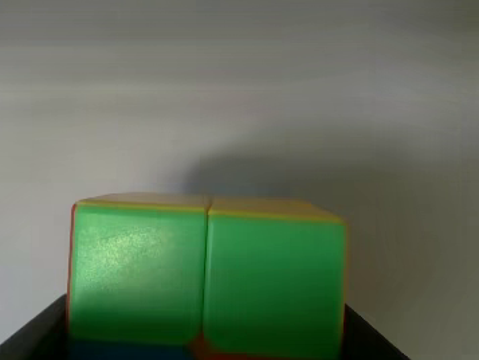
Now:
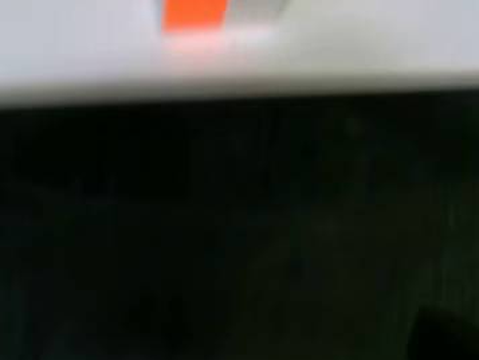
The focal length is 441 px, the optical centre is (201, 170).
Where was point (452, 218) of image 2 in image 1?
out of view
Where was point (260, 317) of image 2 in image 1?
out of view
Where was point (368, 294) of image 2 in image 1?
out of view
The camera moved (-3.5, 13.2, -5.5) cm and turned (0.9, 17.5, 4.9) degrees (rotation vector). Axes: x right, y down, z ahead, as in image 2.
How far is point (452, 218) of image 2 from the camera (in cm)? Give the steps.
Same point in image 1: out of view, so can't triangulate
Estimated depth ~ 27.3 cm
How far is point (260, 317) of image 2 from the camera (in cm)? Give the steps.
Same point in image 1: out of view, so can't triangulate
Estimated depth ~ 23.7 cm
